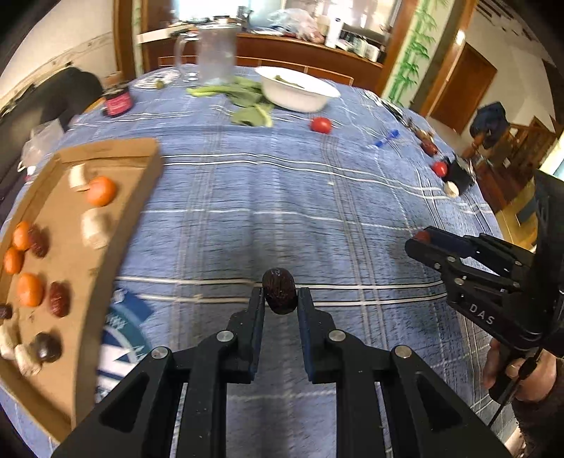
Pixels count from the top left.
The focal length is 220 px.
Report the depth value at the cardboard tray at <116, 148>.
The cardboard tray at <116, 148> sits about 0.183 m away.
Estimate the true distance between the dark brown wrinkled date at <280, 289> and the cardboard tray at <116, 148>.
Roughly 0.242 m.
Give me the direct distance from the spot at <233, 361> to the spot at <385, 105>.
Close to 0.616 m.
